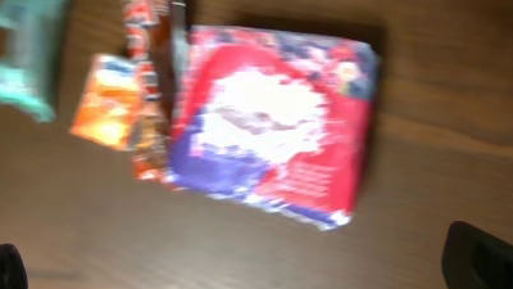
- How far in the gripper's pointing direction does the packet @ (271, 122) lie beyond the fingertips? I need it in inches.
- 6.9 inches
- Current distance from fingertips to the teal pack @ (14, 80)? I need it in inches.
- 13.0 inches
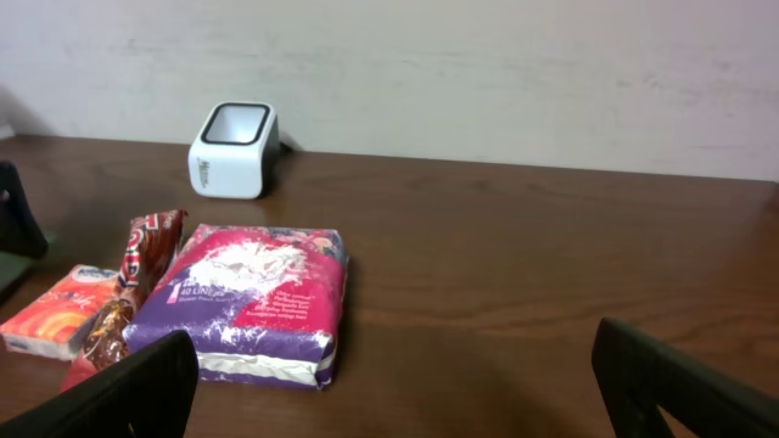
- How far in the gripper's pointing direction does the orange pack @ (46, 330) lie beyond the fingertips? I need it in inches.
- 5.4 inches
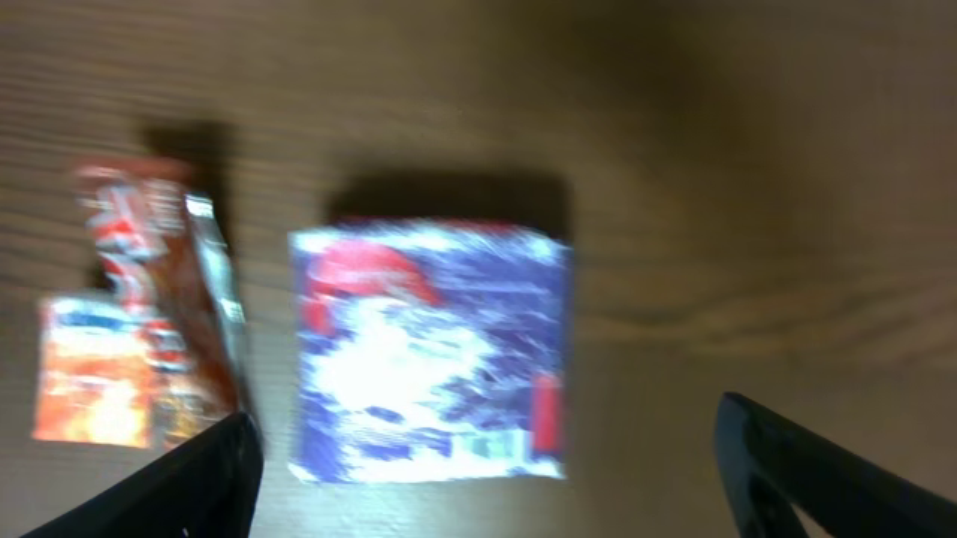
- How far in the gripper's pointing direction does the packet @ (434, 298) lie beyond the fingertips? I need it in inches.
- 4.6 inches
